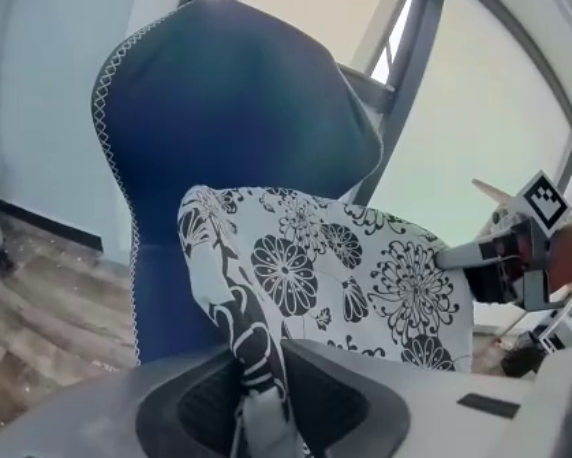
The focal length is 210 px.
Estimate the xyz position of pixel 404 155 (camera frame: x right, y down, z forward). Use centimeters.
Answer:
(54.8, -33.9, 87.2)

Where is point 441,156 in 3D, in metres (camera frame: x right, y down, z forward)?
(0.764, -0.356, 0.876)

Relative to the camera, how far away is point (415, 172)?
3.005 ft

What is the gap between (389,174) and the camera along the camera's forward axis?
0.91 meters

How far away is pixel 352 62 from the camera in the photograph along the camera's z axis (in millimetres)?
857

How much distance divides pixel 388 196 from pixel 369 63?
670 millimetres

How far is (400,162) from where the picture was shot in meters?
0.89

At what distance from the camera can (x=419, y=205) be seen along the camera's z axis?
100.3 centimetres

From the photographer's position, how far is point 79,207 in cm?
54.3

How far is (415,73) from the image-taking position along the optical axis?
63.7 cm

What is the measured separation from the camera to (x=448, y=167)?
0.91m
